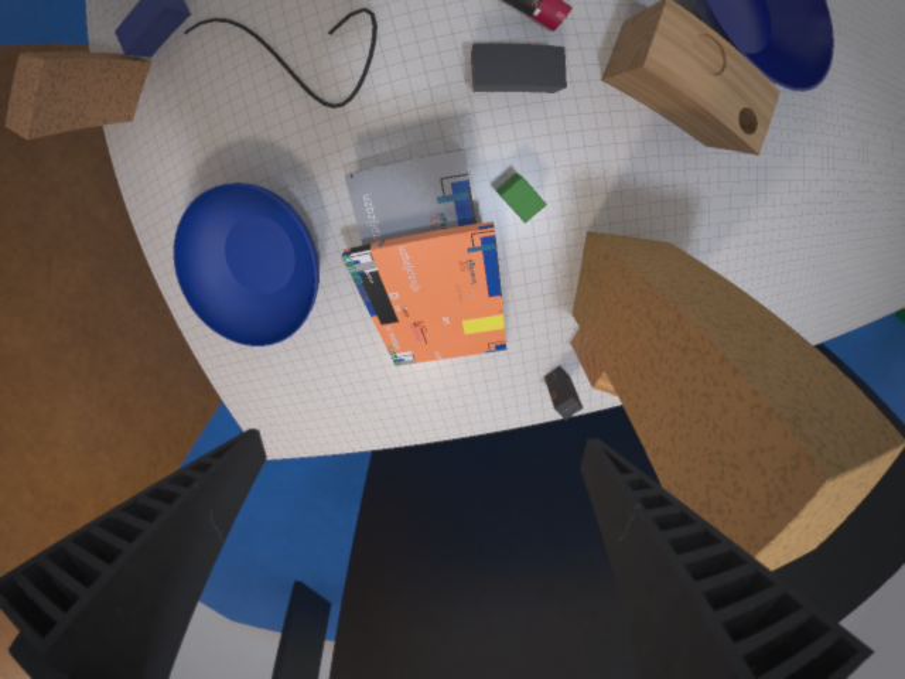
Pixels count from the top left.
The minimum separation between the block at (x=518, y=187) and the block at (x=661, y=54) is 11 cm.
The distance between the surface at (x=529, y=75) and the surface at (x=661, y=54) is 9 cm.
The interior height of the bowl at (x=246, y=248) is 4 cm.
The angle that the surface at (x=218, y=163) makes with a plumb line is 90°.
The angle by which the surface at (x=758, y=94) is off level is 0°.
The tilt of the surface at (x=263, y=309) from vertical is 59°.
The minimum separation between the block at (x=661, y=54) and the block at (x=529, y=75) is 4 cm.
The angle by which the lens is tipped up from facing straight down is 31°.
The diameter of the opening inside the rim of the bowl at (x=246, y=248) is 14 cm.
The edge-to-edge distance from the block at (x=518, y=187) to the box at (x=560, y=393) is 15 cm.
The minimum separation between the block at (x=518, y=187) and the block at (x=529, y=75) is 6 cm.
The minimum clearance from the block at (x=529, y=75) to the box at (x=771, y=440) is 12 cm.
